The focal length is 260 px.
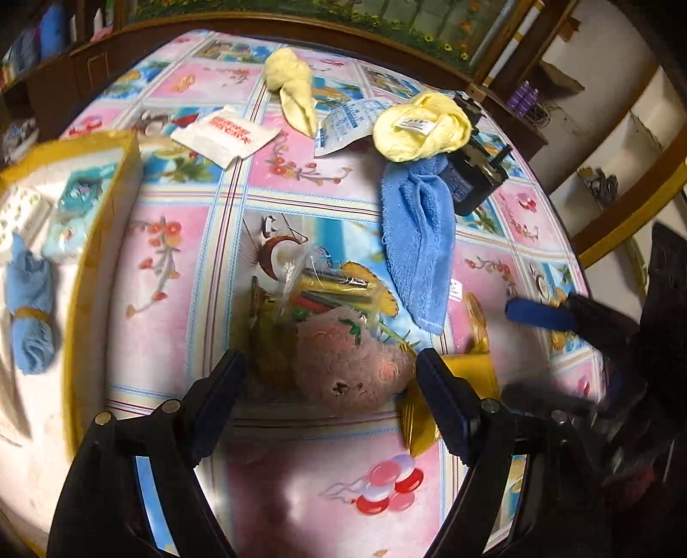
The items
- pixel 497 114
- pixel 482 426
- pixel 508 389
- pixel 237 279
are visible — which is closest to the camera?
pixel 482 426

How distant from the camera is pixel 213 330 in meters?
0.132

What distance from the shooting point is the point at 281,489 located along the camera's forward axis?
0.104 m

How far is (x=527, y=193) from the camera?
32.9cm

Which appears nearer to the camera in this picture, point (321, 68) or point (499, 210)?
point (499, 210)

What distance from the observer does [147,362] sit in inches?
4.43

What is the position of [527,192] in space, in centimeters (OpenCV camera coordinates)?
(32.5, -14.8, 33.0)

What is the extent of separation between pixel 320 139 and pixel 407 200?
0.103 m

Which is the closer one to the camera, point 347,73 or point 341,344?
point 341,344

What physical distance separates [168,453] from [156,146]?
0.236 meters

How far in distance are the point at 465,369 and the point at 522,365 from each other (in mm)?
105

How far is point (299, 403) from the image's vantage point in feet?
0.422

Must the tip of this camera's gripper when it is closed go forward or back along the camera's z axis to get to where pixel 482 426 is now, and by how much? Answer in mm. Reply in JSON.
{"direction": "back", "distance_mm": 66}

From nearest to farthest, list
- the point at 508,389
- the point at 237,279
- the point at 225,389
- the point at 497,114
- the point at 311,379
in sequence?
the point at 225,389 < the point at 311,379 < the point at 237,279 < the point at 508,389 < the point at 497,114

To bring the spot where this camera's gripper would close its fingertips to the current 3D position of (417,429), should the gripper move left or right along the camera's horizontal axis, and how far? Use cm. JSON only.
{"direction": "right", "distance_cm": 4.9}

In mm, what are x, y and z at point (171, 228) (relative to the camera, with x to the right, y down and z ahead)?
(-105, -35, 149)

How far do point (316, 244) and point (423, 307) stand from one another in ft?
0.274

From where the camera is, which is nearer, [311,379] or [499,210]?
[311,379]

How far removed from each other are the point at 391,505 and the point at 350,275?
0.151 meters

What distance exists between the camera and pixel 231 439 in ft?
0.361

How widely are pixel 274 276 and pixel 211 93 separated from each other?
253 mm

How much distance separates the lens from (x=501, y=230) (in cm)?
26.1

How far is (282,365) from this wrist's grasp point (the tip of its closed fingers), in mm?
28

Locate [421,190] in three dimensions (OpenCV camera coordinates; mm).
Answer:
(78, -78, 208)

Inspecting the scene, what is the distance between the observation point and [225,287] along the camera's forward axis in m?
0.144

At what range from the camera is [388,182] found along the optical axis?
0.195 meters

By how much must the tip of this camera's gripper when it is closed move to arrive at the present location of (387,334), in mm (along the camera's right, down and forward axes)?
(36, -2, 31)
